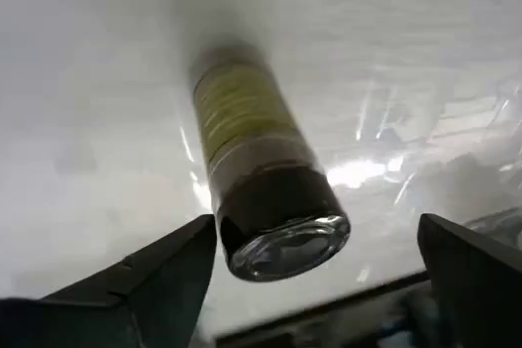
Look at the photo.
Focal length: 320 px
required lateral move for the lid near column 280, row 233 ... left
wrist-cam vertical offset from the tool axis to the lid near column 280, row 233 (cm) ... 0.7 up
